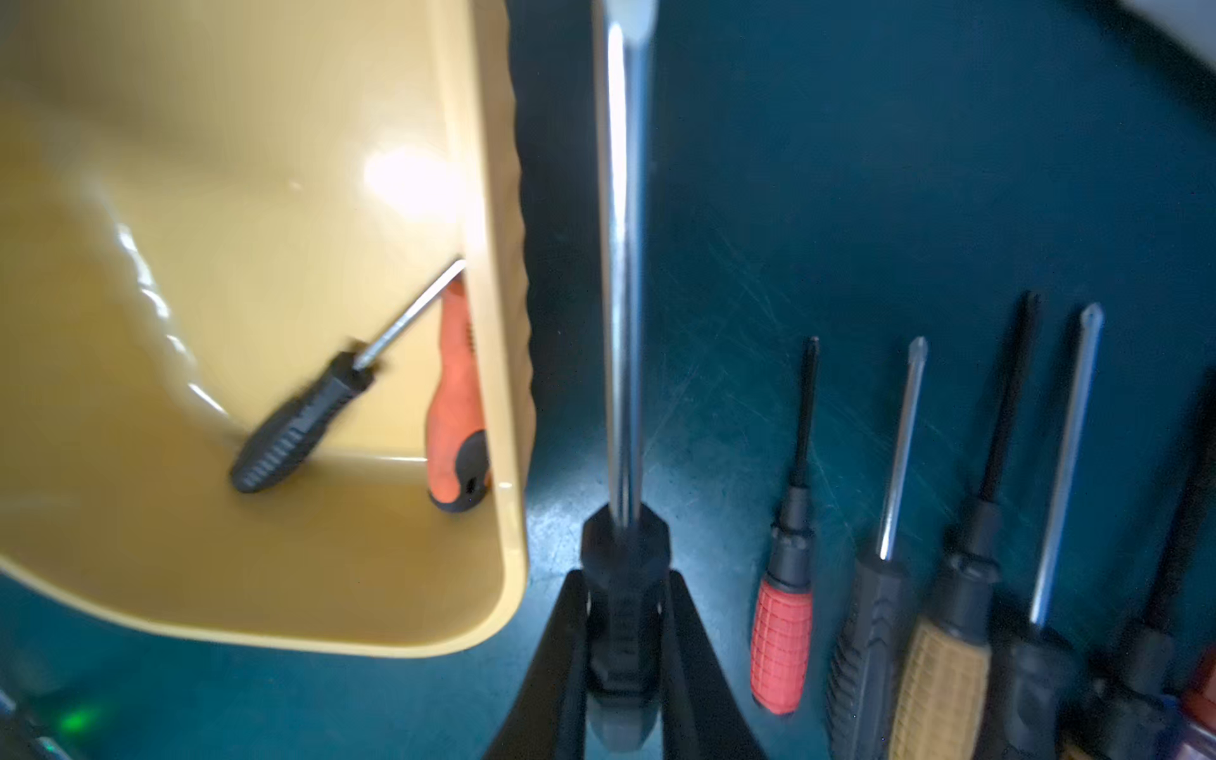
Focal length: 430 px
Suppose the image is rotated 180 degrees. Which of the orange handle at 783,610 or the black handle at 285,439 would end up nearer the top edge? the orange handle
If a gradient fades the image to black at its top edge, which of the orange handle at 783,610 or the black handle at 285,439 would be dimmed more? the black handle
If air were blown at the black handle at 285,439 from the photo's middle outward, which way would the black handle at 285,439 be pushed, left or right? left
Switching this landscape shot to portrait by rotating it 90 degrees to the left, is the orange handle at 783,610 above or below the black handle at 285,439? above
